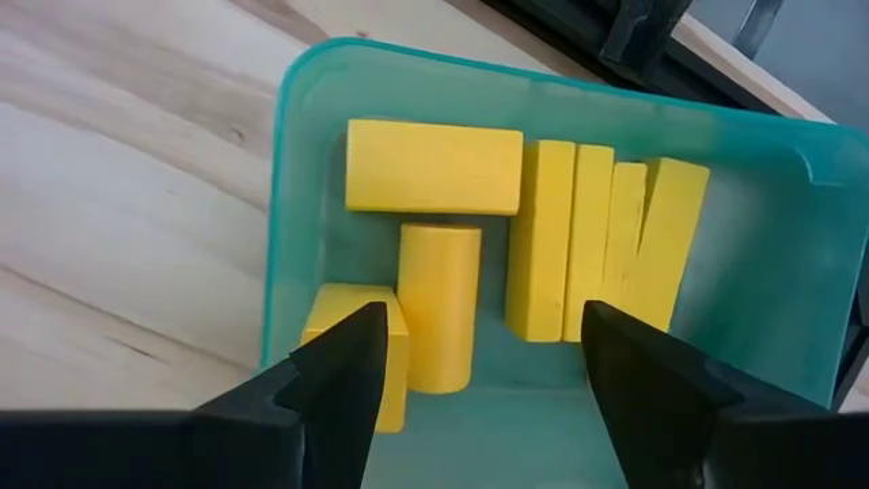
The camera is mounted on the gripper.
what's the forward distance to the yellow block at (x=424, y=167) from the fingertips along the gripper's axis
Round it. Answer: approx. 2 inches
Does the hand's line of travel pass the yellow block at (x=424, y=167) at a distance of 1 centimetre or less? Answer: no
